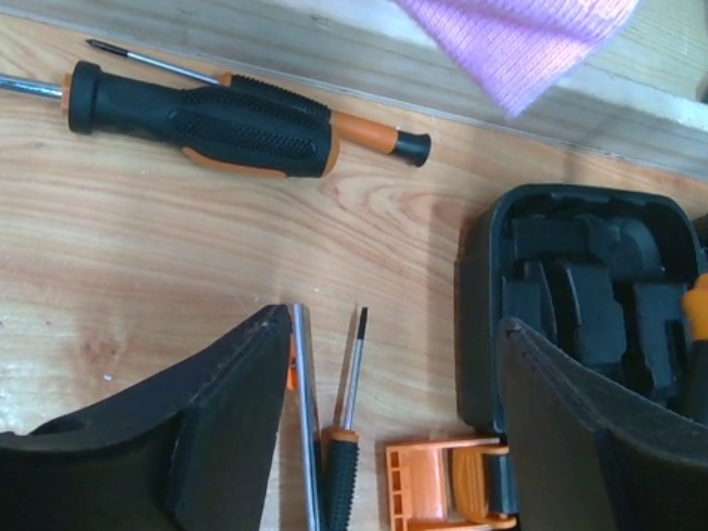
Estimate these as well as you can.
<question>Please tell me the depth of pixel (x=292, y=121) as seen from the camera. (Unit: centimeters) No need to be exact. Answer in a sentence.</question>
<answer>Looking through the camera, pixel (x=292, y=121) is about 22 cm away.</answer>
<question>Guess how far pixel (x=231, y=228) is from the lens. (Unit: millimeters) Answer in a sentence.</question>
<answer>Pixel (x=231, y=228) lies at roughly 233 mm from the camera.</answer>
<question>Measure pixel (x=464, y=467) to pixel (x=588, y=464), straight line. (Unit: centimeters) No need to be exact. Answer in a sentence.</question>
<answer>From pixel (x=464, y=467) to pixel (x=588, y=464) it is 17 cm.</answer>
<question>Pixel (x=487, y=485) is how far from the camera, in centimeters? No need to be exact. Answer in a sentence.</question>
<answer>The camera sees pixel (x=487, y=485) at a depth of 23 cm.</answer>
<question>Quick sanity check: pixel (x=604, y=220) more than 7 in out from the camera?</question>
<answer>yes</answer>
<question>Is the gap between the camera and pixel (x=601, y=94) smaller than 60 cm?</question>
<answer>yes</answer>
